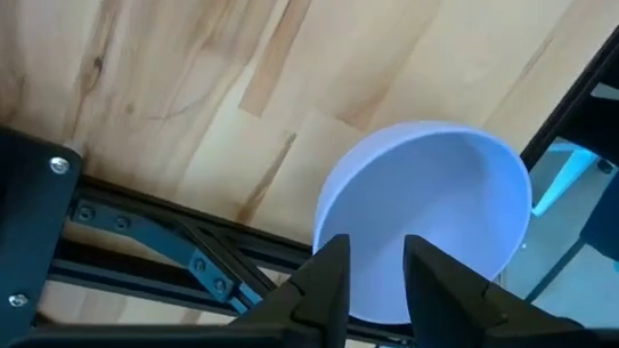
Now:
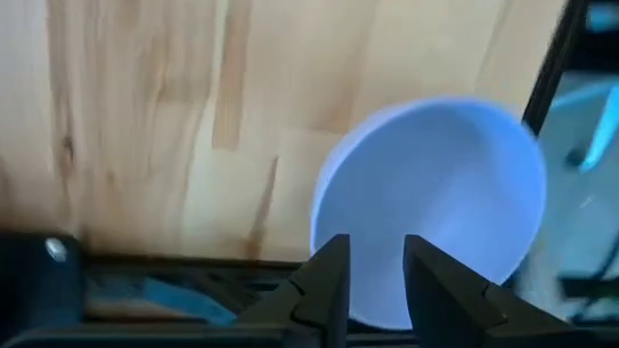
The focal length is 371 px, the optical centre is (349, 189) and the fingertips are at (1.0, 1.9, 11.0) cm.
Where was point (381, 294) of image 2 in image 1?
[365, 290]
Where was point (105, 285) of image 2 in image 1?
[95, 213]
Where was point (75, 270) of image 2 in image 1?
[70, 192]
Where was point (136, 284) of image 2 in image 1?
[127, 219]
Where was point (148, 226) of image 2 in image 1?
[151, 165]
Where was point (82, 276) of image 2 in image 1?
[75, 199]
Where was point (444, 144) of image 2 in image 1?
[452, 167]
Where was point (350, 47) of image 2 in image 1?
[396, 55]
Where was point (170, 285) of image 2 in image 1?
[162, 229]
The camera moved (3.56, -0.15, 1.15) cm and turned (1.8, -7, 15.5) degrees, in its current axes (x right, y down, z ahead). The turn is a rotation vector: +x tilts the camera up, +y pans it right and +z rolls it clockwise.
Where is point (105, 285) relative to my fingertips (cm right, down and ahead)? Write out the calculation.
Same point in image 1: (95, 213)
Lens distortion: small
Without the rotation = (95, 213) rotated by (-1.8, 7, -15.5) degrees = (171, 279)
Disparity in x = 171 - 105 = 66 px
Pixels from centre = 171 - 349 = -178 px
Depth = (focal length * move right - pixels from centre * move ahead) / disparity = (371 * 3.56 - (-178) * 1.15) / 66 = (1320.76 - (-204.7)) / 66 = 1525.46 / 66 = 23.1 cm
Right of the camera ~ -15.4 cm
Down from the camera ~ 6.1 cm
From the fingertips = (right, down, depth) - fingertips = (-15.4, 6.1, 23.1) - (1.0, 1.9, 11.0) = (-16.4, 4.2, 12.1) cm
Between the fingers? no
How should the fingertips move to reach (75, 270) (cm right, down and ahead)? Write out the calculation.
Same point in image 1: (70, 192)
Lens distortion: small
Without the rotation = (70, 192) rotated by (-1.8, 7, -15.5) degrees = (145, 266)
Disparity in x = 145 - 75 = 70 px
Pixels from centre = 145 - 349 = -204 px
Depth = (focal length * move right - pixels from centre * move ahead) / disparity = (371 * 3.56 - (-204) * 1.15) / 70 = (1320.76 - (-234.6)) / 70 = 1555.36 / 70 = 22.2 cm
Right of the camera ~ -16.6 cm
Down from the camera ~ 5.0 cm
From the fingertips = (right, down, depth) - fingertips = (-16.6, 5.0, 22.2) - (1.0, 1.9, 11.0) = (-17.6, 3.1, 11.2) cm
Between the fingers? no
